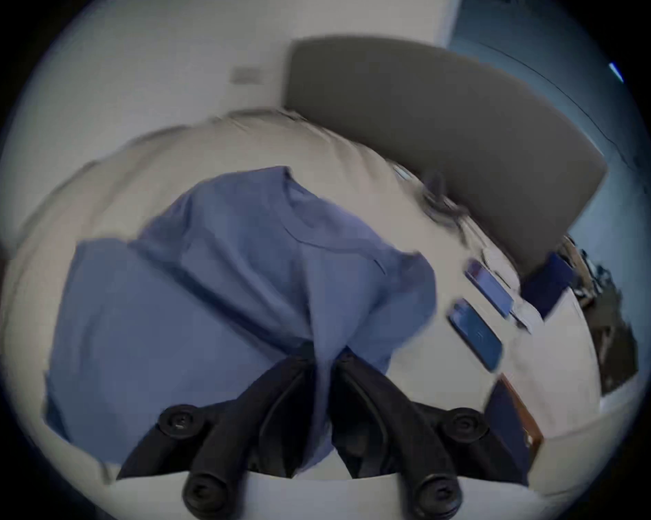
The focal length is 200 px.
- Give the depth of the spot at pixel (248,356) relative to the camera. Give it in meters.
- About 0.163 meters
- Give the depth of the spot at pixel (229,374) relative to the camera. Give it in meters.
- About 0.150 meters
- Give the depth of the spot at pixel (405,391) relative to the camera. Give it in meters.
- About 0.186 meters
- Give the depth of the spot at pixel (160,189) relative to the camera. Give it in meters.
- About 0.311 meters
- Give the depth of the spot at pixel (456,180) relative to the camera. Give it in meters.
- About 0.488 meters
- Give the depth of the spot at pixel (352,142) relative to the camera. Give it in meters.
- About 0.656 meters
